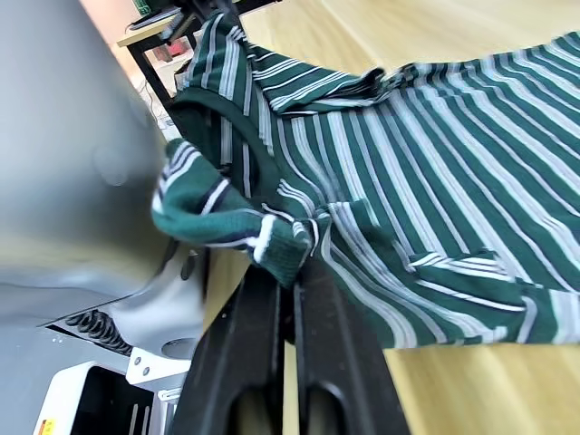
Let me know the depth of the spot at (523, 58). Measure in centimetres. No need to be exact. Approx. 29 cm.
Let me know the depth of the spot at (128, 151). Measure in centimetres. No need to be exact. Approx. 16 cm.
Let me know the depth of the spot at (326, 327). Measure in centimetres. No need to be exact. Approx. 6 cm.
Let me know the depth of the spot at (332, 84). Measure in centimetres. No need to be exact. Approx. 30 cm.
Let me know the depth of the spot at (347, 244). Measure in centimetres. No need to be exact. Approx. 18 cm.
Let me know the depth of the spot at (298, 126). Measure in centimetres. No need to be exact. Approx. 29 cm.
